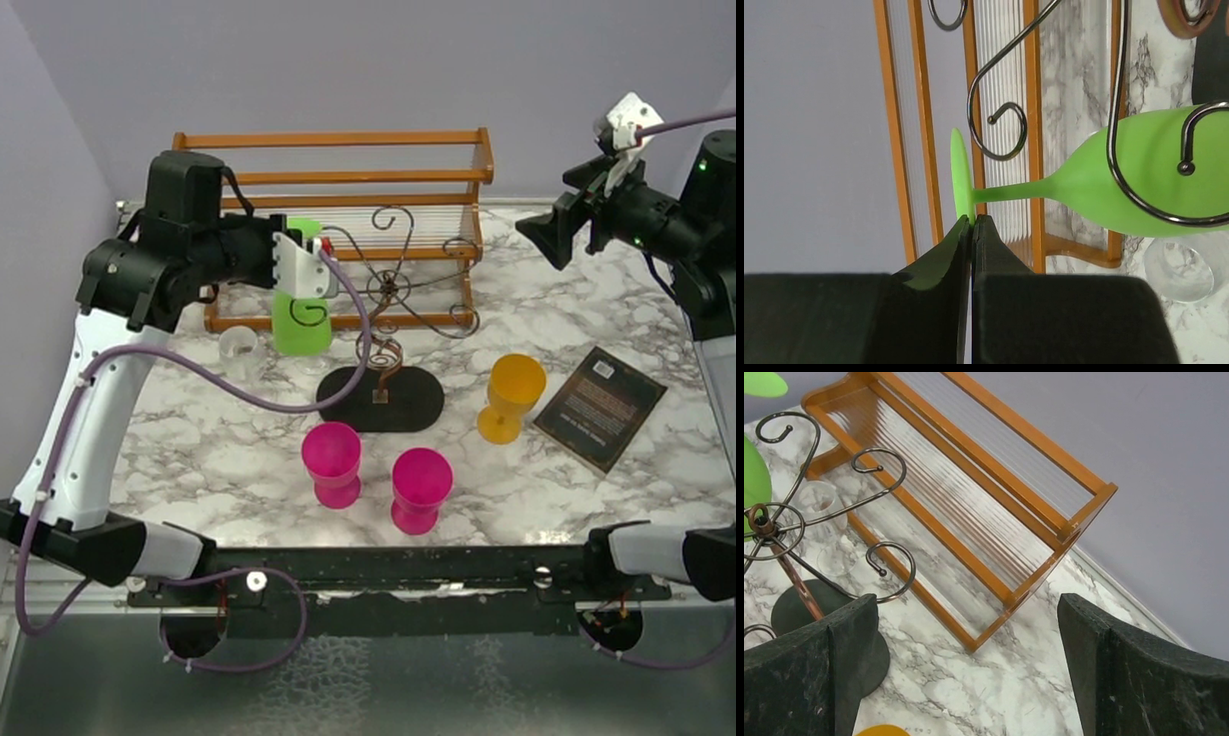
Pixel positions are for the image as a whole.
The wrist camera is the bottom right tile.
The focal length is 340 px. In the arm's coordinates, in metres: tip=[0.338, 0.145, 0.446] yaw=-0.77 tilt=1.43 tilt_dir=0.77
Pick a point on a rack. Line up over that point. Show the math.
Rack: at (763, 521)
Where the gripper would land: (921, 714)
Error right in the picture ~ -0.147 m
Error up in the picture ~ 0.100 m
Picture right, in the arm's axes = (cos(yaw), sin(yaw)) = (cos(-0.77), sin(-0.77)) = (0.718, -0.696)
Picture up, in the arm's axes = (-sin(yaw), cos(yaw)) = (0.696, 0.718)
Move = error right * picture right + error up * picture up = -0.147 * (0.718, -0.696) + 0.100 * (0.696, 0.718) = (-0.036, 0.174) m
Goal = tip + move = (0.338, 0.145) + (-0.036, 0.174) = (0.302, 0.319) m
Distance to move = sqrt((-0.036)**2 + 0.174**2) = 0.178 m
Already lined up (within 0.02 m)? 0.178 >= 0.02, so no
